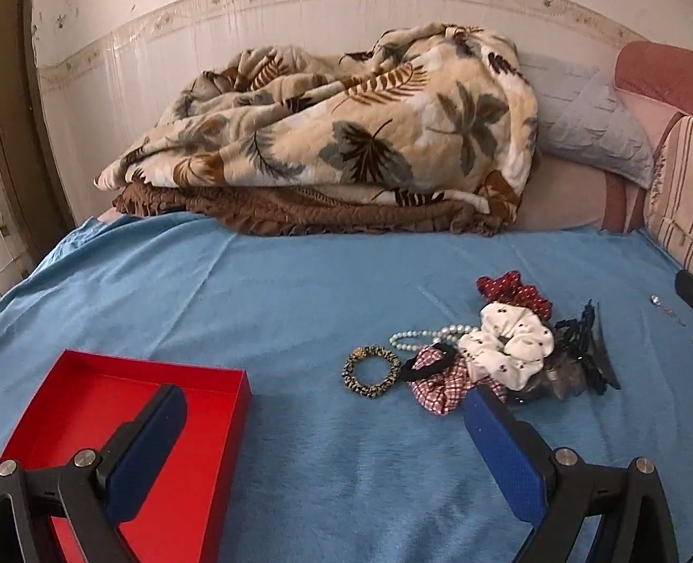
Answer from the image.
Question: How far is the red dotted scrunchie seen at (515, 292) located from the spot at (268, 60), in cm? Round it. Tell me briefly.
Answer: It's about 71 cm.

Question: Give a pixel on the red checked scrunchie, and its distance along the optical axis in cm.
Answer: (441, 387), 27 cm

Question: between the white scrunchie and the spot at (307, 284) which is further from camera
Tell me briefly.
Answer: It's the spot at (307, 284).

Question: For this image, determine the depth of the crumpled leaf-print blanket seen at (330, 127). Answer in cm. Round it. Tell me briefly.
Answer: 48 cm.

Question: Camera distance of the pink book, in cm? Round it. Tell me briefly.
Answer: I don't see a pink book.

